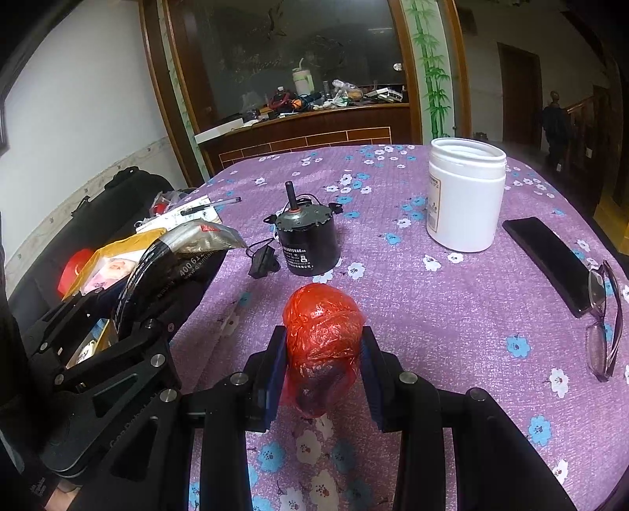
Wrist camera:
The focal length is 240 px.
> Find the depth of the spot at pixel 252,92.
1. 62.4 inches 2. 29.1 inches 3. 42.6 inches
3. 42.6 inches
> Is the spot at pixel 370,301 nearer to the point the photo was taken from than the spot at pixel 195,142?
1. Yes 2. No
1. Yes
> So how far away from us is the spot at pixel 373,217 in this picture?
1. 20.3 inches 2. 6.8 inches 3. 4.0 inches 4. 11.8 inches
4. 11.8 inches
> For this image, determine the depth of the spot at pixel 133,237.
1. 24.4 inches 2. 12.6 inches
2. 12.6 inches
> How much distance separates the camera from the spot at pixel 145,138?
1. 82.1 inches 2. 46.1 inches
2. 46.1 inches
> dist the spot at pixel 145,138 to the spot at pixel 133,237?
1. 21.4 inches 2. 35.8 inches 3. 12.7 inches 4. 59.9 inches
4. 59.9 inches
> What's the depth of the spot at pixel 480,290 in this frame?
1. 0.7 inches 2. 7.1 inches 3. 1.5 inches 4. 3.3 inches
2. 7.1 inches
